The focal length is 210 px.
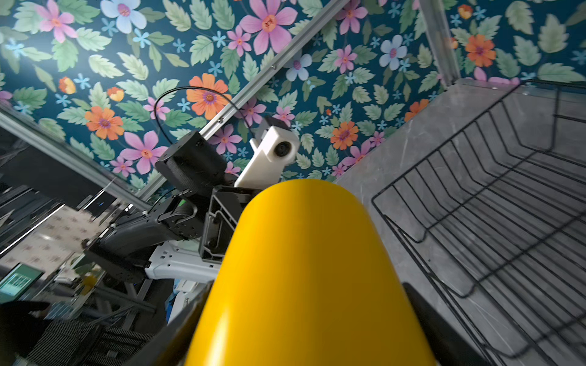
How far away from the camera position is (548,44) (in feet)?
1.34

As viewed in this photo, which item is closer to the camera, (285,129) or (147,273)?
(285,129)

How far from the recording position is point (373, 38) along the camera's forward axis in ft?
2.00

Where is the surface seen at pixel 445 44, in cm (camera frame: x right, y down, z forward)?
(41.7, -37.6, 62.3)

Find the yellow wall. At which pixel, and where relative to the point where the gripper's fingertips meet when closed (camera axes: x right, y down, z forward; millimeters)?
(301, 269), offset (-1, -24, -31)

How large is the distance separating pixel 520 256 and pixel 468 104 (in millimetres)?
401

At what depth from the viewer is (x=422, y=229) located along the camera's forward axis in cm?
43.2

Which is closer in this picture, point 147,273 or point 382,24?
point 147,273

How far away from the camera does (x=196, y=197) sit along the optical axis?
300mm

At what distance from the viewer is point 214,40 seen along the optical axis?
1.776ft

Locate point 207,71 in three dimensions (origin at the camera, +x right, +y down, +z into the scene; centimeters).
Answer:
(-27.5, -27.5, 56.9)

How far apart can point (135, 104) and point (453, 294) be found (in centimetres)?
84.0

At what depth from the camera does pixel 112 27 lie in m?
0.49

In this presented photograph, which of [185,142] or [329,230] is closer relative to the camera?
[329,230]

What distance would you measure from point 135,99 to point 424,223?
2.595 feet

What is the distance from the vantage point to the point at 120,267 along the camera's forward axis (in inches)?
15.44

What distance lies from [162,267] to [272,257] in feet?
1.60

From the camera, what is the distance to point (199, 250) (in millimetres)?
199
